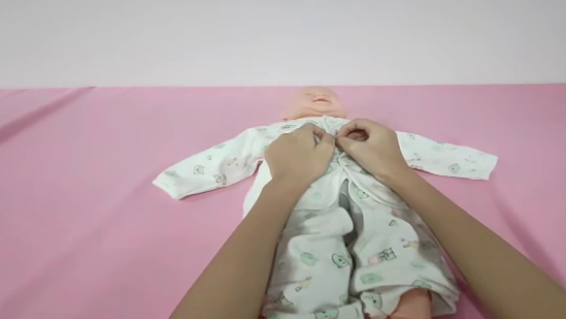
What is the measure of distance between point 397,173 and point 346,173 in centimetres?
5.7

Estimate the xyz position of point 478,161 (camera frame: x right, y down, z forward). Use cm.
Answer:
(29.8, 0.4, 46.4)

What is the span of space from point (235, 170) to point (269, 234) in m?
0.20

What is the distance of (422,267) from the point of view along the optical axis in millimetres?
257

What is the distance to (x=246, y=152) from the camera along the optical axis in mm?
469

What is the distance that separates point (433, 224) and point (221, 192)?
0.947 feet

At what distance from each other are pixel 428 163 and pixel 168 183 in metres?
0.37

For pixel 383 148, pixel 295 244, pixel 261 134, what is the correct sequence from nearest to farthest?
1. pixel 295 244
2. pixel 383 148
3. pixel 261 134

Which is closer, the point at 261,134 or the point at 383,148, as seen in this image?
the point at 383,148

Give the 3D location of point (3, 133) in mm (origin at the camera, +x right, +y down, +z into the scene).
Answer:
(-524, -64, 649)

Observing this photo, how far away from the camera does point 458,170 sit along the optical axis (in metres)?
0.46

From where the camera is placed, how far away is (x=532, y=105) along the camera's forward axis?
64.3cm

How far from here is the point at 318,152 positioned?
354 mm

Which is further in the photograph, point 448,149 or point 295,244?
point 448,149

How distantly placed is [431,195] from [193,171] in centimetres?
31.3

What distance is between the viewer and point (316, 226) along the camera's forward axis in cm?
30.3

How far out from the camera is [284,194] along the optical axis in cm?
31.3

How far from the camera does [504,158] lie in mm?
486

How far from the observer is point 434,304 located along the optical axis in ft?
0.91

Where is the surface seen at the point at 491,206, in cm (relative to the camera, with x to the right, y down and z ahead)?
(27.3, 8.1, 40.0)

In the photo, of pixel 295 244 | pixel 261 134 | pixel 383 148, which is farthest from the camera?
pixel 261 134

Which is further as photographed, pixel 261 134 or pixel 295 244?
pixel 261 134

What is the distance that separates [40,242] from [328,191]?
31.7 centimetres
